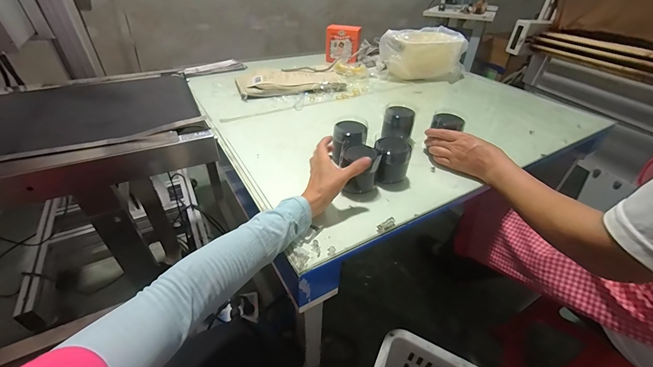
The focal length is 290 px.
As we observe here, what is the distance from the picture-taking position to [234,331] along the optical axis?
1.521 ft

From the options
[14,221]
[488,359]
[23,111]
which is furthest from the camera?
[14,221]

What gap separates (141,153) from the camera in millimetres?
439

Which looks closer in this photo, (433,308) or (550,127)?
(550,127)

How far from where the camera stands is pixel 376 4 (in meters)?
1.657

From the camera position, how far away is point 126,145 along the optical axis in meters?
0.439

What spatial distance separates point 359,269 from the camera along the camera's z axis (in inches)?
43.41

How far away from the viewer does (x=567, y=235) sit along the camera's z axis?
1.219 feet

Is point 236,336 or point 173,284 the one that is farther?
point 236,336

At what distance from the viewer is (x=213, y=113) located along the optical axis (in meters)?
0.725

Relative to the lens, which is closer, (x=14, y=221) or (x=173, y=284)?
(x=173, y=284)

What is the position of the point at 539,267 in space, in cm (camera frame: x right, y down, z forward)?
(40.1, 15.9, 54.1)

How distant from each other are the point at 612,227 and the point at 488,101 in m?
0.670

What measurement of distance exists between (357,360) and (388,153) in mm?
668

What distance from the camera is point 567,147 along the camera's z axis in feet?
2.230

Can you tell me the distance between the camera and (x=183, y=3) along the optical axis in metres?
1.195

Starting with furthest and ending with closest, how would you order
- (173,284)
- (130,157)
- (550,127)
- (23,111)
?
(550,127) → (23,111) → (130,157) → (173,284)

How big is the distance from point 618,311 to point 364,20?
1634mm

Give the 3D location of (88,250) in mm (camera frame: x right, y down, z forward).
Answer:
(-828, 233, 998)

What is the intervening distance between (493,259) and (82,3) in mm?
1571

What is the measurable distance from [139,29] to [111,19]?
3.72 inches

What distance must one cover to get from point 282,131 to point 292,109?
0.427 feet

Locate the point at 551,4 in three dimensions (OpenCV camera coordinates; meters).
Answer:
(0.772, -0.615, 0.987)
